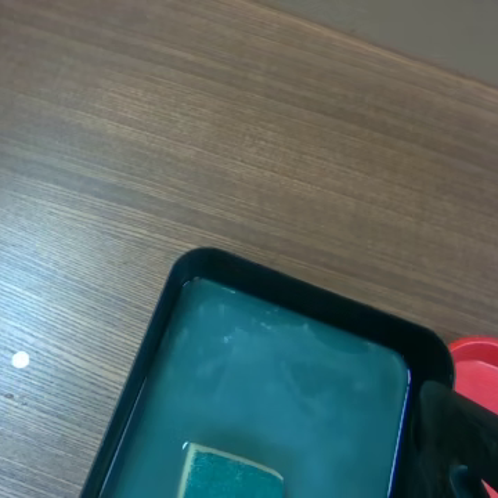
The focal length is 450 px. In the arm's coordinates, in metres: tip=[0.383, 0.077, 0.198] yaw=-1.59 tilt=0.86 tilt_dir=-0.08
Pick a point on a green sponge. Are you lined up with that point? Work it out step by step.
Green sponge: at (220, 476)
Where the gripper would land if it went straight down: (167, 428)
Error right in the image ≈ 0.030 m
Error up in the image ≈ -0.025 m
Image right, in the arm's axes = (cos(yaw), sin(yaw)) = (cos(-1.59), sin(-1.59)) = (-0.019, -1.000)
Image up, in the arm's axes = (-sin(yaw), cos(yaw)) = (1.000, -0.019)
Move = error right × image right + error up × image up = 0.030 × (-0.019, -1.000) + (-0.025) × (1.000, -0.019) = (-0.026, -0.030) m
New position = tip + move = (0.383, 0.077) + (-0.026, -0.030) = (0.357, 0.047) m
Length of the move = √((-0.026)² + (-0.030)²) = 0.040 m
Lined up (within 0.02 m)? 0.040 ≥ 0.02, so no
